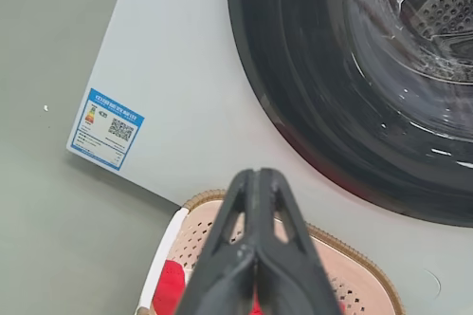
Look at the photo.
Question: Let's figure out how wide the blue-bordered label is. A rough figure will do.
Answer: 7 centimetres

